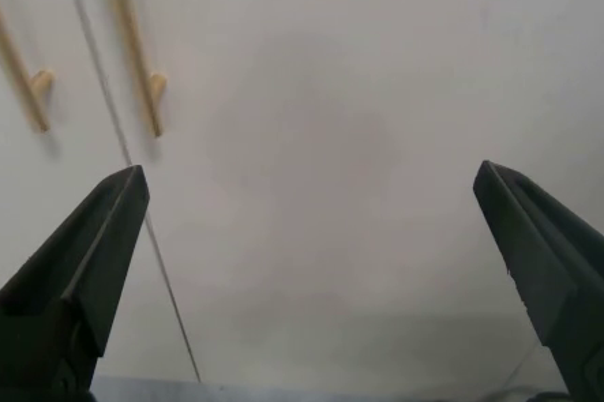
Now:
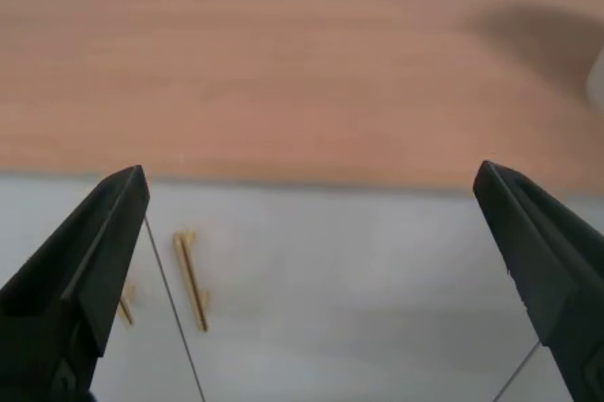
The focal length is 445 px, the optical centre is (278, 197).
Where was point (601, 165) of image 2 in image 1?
out of view
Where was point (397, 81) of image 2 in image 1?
out of view
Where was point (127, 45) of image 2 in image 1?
out of view
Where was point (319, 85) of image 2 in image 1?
out of view
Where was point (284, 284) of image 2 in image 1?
[282, 1]
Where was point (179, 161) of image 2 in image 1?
out of view
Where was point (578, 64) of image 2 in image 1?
out of view
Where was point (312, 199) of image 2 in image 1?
out of view
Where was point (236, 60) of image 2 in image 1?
out of view
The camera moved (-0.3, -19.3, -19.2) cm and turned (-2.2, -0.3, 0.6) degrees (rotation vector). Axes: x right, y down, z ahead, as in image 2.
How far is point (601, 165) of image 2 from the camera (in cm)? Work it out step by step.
In image 1: out of view, so can't triangulate
Depth by eye: about 30.7 cm
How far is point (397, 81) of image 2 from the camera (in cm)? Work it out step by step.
In image 1: out of view, so can't triangulate
Depth by eye: about 39.9 cm
